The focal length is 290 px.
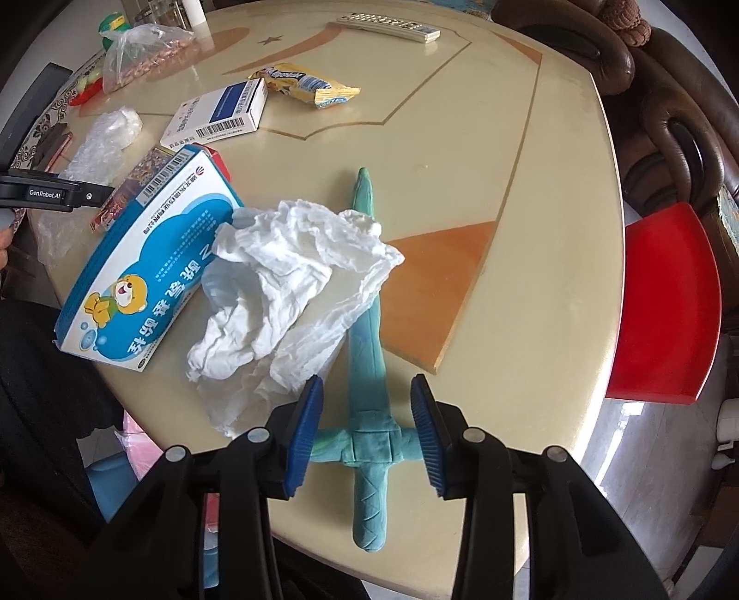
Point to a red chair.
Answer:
[665, 304]

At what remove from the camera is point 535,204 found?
15.8 centimetres

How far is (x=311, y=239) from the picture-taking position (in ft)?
0.315

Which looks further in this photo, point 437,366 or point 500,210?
point 500,210

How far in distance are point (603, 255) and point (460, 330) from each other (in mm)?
136

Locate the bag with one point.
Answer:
[99,143]

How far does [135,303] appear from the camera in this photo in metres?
0.101

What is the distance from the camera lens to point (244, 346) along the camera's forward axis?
0.335 ft

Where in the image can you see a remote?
[388, 27]

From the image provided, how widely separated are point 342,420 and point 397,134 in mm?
186

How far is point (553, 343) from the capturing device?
5.29 inches

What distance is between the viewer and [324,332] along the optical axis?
108 millimetres

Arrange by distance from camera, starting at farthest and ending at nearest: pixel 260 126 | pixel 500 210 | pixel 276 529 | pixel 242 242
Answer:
1. pixel 260 126
2. pixel 500 210
3. pixel 276 529
4. pixel 242 242

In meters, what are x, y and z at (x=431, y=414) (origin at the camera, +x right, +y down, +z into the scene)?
(0.021, 0.033, 0.087)

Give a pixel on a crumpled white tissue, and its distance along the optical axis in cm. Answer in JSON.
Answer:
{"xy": [287, 273], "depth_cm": 10.2}

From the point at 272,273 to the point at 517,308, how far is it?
12.4cm

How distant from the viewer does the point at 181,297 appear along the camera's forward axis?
5.07 inches

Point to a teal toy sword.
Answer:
[366, 323]

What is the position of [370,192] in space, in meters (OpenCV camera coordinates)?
(0.002, -0.066, 0.149)

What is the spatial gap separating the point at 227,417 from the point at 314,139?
0.594ft

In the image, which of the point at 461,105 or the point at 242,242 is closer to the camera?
the point at 242,242

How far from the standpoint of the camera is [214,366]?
0.097m
